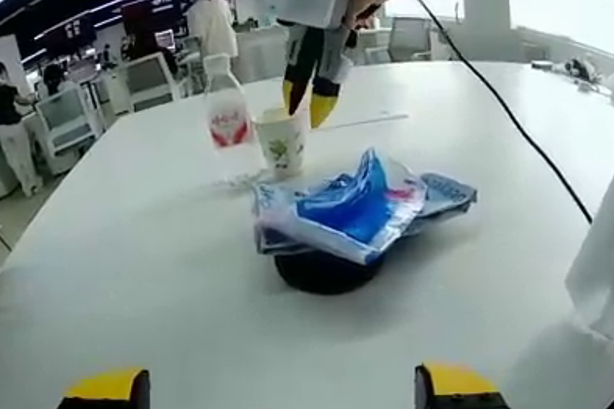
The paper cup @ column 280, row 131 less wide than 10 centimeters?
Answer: yep
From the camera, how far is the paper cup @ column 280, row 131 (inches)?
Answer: Estimated at 16 inches.
